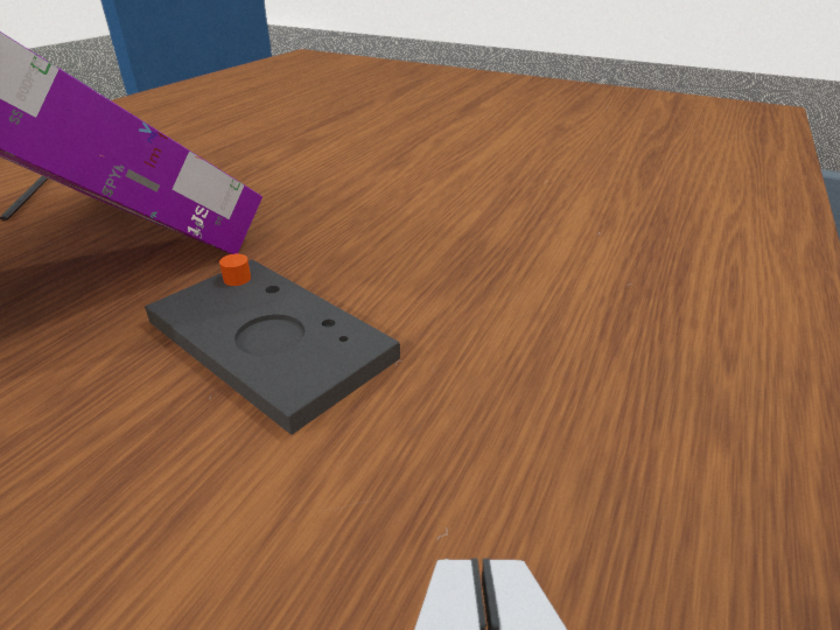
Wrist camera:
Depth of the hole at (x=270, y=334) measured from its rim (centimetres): 0.3 centimeters
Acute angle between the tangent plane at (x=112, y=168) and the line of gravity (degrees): 0°
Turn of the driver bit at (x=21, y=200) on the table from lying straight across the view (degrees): 80°
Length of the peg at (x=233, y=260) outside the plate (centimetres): 1.2 centimeters
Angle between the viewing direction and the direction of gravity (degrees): 55°
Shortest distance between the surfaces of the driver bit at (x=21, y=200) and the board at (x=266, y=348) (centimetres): 19.5 centimeters
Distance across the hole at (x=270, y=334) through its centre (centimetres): 3.5 centimeters
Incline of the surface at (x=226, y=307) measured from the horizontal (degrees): 0°
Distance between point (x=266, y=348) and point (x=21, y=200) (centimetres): 29.3 centimeters
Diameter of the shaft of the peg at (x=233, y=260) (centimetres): 1.5 centimeters
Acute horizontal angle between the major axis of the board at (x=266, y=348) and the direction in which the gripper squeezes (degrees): 40°
